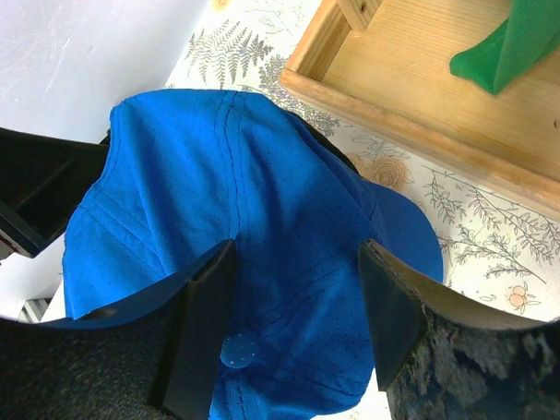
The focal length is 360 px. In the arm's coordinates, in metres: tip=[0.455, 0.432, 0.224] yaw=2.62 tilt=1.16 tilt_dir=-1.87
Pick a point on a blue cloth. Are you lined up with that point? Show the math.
Blue cloth: at (208, 168)
Spot straight below the gripper: (296, 247)
Error right in the picture ≈ -0.031 m
Error up in the picture ≈ 0.033 m
Picture right, in the arm's axes = (cos(yaw), sin(yaw)) = (cos(2.62), sin(2.62)) = (-0.867, 0.498)
Picture up, in the arm's axes = (-sin(yaw), cos(yaw)) = (-0.498, -0.867)
Move = error right * picture right + error up * picture up = -0.031 * (-0.867, 0.498) + 0.033 * (-0.498, -0.867) = (0.010, -0.044) m
Target = tip + move = (0.455, 0.432) + (0.010, -0.044) = (0.465, 0.388) m
Distance to move = sqrt(0.010^2 + (-0.044)^2) = 0.045 m
Lined up (within 0.02 m)? 0.045 >= 0.02, so no
